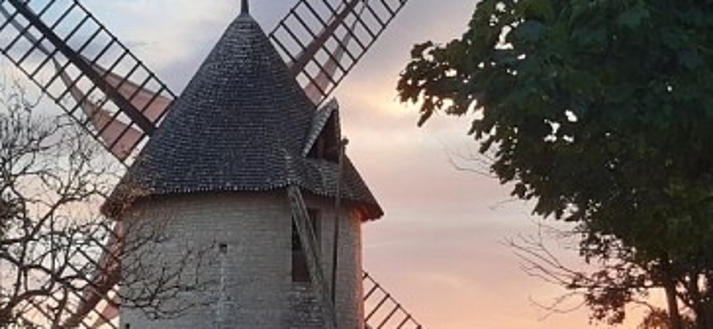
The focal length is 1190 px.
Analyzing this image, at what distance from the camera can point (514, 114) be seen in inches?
422

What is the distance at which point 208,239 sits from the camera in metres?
23.1

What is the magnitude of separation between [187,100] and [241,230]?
11.8ft

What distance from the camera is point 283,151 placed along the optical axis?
23.7 metres

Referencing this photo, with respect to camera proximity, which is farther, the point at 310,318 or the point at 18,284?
the point at 310,318

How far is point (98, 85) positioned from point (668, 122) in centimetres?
1870

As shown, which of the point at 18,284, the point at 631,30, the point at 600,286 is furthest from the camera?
the point at 600,286

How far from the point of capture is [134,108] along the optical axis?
27045 mm

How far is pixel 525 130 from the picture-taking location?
11.1 meters

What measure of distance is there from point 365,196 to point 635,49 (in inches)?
591

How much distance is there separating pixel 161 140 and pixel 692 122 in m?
15.3

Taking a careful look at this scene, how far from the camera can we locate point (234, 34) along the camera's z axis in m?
26.1

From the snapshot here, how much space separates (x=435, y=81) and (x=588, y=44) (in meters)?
1.72

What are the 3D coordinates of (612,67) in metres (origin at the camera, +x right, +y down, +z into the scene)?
(2.23, -0.85, 10.78)

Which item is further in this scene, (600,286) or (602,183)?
(600,286)

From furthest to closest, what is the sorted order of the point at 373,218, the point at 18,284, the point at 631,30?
the point at 373,218 > the point at 18,284 > the point at 631,30

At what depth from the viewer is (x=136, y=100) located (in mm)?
27382

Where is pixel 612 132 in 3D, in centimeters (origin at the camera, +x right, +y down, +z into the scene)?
(246, -31, 1186)

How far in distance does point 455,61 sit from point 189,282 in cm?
1226

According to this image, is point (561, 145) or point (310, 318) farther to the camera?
point (310, 318)

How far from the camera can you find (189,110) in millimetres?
24803

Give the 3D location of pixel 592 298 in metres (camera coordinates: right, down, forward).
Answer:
(4.28, 2.46, 22.17)

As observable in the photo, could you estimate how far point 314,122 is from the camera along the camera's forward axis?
983 inches
